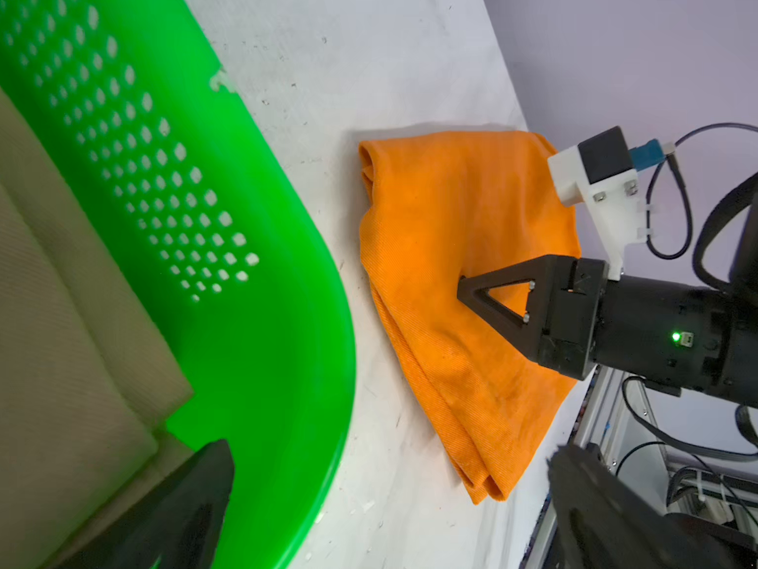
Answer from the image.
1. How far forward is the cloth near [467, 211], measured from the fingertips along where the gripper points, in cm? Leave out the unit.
22.1
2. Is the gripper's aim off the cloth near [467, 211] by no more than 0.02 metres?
no
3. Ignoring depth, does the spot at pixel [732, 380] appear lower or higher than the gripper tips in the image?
higher
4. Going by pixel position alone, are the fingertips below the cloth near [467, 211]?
yes
